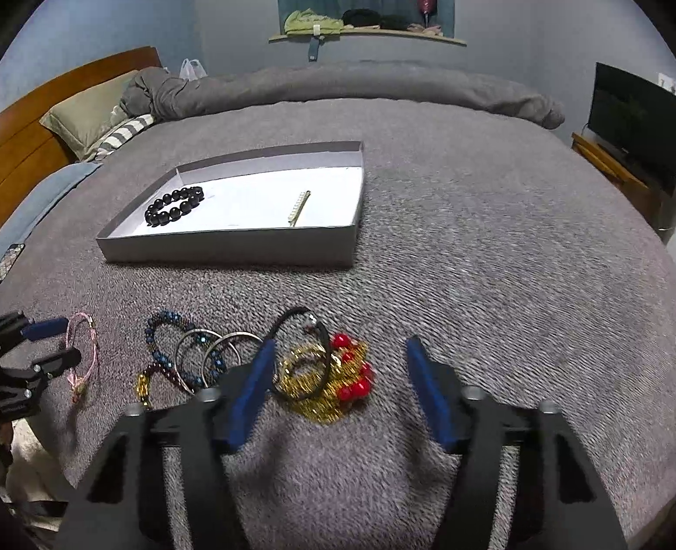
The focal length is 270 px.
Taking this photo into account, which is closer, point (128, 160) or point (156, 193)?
point (156, 193)

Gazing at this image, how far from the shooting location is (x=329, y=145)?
0.998ft

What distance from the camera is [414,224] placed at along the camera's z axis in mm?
221

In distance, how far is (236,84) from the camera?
723 millimetres

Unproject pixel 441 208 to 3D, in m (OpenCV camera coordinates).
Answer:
(0.099, -0.063, 0.239)

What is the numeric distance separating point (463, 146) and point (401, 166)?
0.160 meters

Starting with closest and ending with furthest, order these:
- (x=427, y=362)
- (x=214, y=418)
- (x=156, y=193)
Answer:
(x=214, y=418) → (x=427, y=362) → (x=156, y=193)

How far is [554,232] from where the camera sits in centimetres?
20.8

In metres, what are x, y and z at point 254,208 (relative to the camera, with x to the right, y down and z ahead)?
(-0.089, -0.071, 0.272)

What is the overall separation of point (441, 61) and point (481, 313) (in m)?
2.310

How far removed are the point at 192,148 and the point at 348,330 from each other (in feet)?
1.874

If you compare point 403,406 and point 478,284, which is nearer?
point 403,406

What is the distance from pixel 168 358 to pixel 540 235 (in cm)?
33.4

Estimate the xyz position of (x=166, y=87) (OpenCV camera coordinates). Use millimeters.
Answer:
(-730, -801, 761)

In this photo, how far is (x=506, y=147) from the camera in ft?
1.281

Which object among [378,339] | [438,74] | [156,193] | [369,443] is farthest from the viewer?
[438,74]

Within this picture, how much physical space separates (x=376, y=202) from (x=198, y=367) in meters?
0.212

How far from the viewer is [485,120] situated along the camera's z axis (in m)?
0.528

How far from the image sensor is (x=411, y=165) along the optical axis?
322mm

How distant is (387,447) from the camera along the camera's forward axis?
121 mm

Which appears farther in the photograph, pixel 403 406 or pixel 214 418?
pixel 403 406

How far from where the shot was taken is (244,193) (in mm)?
298

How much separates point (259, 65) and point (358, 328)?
8.148 ft
